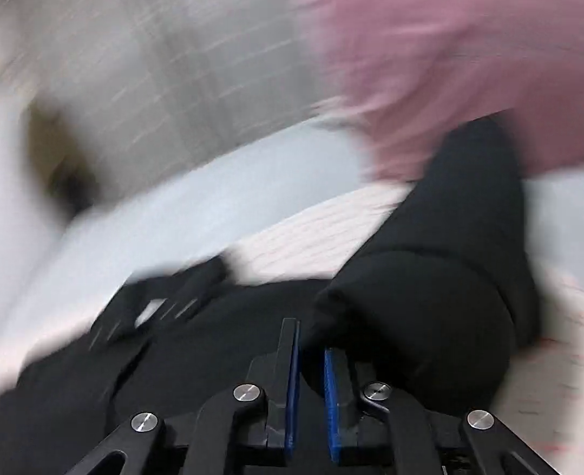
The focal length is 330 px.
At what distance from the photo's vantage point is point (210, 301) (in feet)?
1.29

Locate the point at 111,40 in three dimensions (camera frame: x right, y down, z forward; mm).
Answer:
(-1180, -1253, 1631)

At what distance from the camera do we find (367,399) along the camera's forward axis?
0.07 metres

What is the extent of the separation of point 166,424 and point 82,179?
238.5 cm

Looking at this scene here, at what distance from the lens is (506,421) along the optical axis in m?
0.17

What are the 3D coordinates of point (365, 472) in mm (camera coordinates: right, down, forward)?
(46, 155, 177)

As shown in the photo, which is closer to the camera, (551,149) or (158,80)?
(551,149)

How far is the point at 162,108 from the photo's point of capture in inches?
72.59

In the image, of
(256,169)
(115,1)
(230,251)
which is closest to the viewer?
(230,251)

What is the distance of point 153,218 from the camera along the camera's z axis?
93.6cm

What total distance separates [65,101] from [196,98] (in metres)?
0.98

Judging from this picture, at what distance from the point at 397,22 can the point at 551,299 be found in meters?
0.38

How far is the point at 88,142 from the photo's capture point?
6.102 feet

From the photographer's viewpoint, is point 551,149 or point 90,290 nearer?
point 551,149

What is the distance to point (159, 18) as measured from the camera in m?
1.62

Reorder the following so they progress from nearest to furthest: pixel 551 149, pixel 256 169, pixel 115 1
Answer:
pixel 551 149 < pixel 256 169 < pixel 115 1

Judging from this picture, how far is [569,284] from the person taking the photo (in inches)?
8.95

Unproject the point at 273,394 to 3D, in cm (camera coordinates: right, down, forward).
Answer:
(-0.5, 4.1, 8.0)

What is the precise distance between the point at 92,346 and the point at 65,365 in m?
0.06

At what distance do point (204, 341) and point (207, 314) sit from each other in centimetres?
4.2

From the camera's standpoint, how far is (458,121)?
36.2 centimetres

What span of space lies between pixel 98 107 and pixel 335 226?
2045mm

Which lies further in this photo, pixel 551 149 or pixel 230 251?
pixel 230 251
